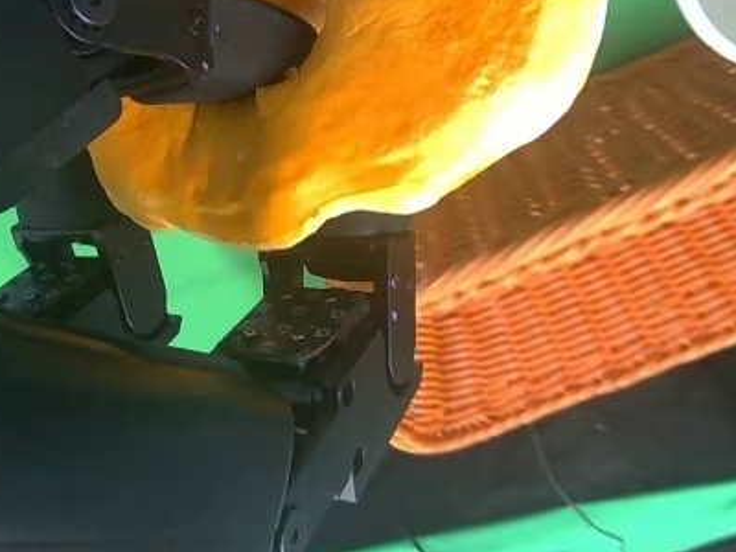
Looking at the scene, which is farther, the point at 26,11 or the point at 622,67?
the point at 622,67

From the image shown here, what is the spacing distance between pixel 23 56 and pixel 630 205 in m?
0.221

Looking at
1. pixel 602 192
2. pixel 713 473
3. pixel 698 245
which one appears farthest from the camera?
pixel 713 473

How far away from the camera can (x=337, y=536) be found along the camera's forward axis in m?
0.819

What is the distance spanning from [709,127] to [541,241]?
3.07 inches

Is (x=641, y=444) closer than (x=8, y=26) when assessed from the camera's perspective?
No

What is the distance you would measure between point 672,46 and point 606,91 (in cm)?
3.4

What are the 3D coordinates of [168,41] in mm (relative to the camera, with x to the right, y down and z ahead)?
(-22, -26, 76)

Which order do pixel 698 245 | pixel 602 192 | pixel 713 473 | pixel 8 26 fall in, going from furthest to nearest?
pixel 713 473, pixel 698 245, pixel 602 192, pixel 8 26

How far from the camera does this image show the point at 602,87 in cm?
31.5

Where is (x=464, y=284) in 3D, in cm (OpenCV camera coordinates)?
(3.4, 0.3, 26.4)

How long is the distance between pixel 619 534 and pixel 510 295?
548 mm

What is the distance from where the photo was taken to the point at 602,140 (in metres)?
0.288

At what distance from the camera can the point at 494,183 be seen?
29.8cm

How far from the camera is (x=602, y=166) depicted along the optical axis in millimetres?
274

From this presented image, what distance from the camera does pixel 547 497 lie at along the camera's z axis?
81.8 centimetres

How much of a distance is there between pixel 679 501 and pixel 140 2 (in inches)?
34.07

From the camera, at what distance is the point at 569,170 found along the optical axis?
0.927ft

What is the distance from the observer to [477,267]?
26.2 centimetres

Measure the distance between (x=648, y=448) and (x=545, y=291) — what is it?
0.490 meters

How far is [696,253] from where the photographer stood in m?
0.412

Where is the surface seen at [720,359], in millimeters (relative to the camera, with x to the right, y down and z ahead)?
(403, 95, 863)

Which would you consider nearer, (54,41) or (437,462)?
(54,41)
